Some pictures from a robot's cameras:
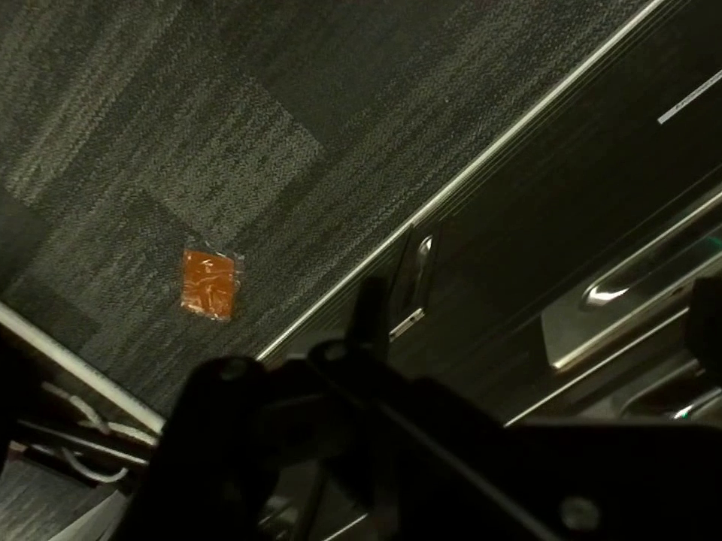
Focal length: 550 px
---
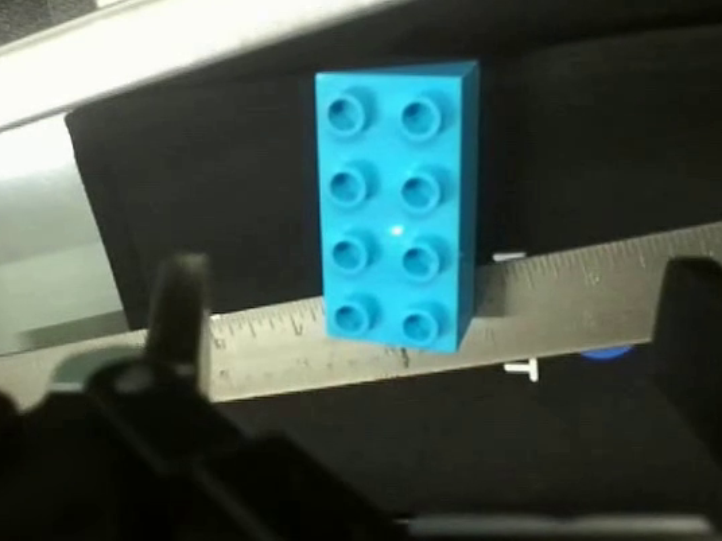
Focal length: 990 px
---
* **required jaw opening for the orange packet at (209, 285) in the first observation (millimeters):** 114
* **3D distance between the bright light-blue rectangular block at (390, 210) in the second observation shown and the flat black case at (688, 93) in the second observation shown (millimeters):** 78
